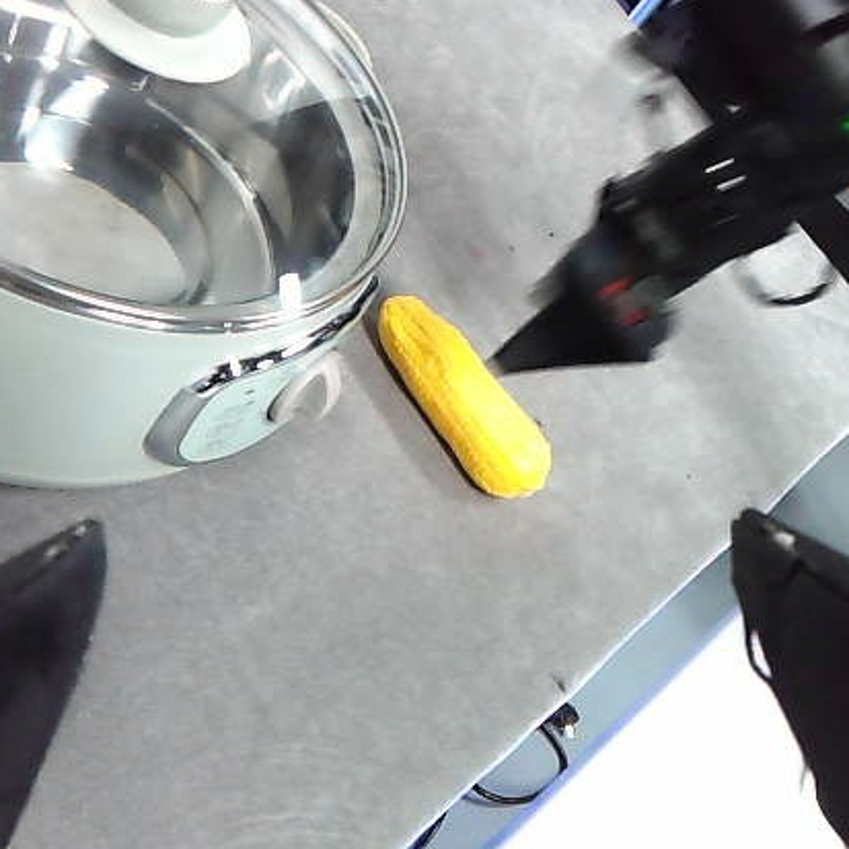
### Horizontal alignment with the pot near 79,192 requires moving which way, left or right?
left

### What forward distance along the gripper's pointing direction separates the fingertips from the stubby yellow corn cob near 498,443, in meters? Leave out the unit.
0.339

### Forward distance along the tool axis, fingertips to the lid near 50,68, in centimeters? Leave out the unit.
32.9

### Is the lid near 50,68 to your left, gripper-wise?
yes

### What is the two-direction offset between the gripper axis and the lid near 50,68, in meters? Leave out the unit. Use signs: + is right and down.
(-0.168, -0.045)

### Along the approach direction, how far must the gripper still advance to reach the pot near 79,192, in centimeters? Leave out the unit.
34.9

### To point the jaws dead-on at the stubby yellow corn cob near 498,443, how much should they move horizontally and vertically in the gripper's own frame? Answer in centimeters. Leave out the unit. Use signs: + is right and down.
(4.2, 14.8)

